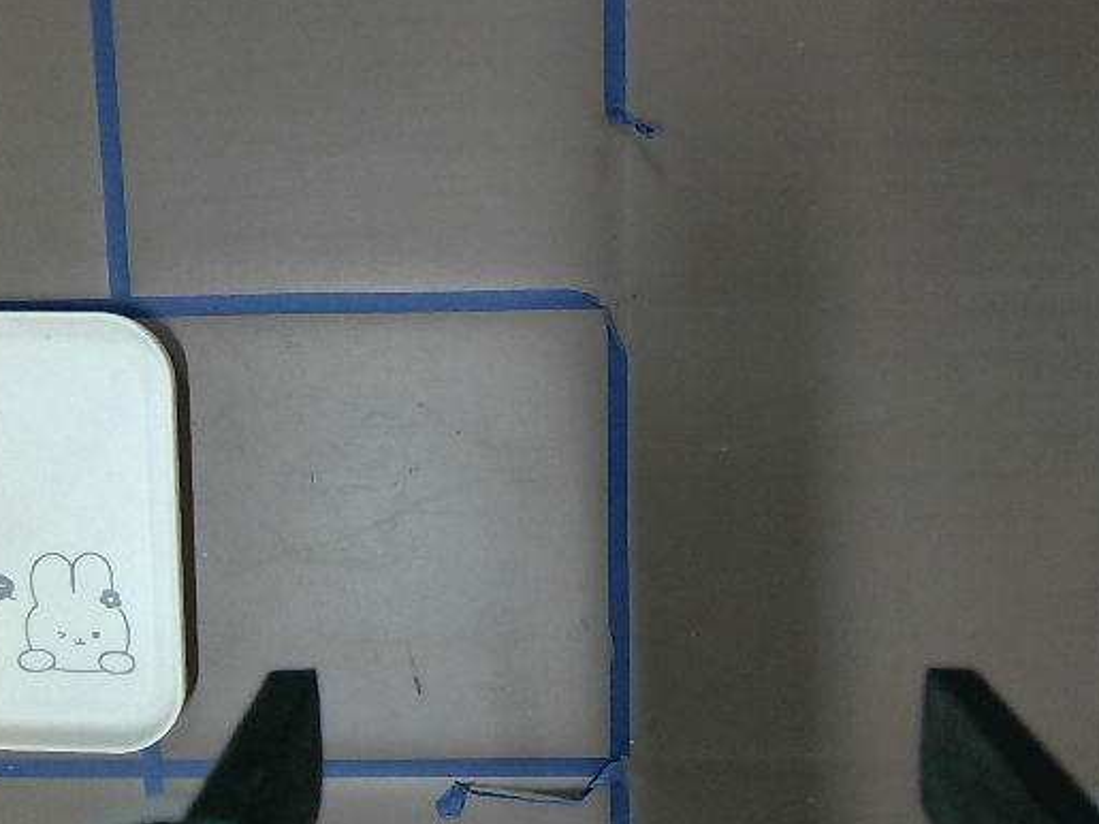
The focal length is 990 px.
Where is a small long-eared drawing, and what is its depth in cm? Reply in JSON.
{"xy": [75, 622], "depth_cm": 49.6}
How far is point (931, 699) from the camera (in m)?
0.143
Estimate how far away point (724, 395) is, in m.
0.479
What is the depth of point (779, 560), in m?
0.488
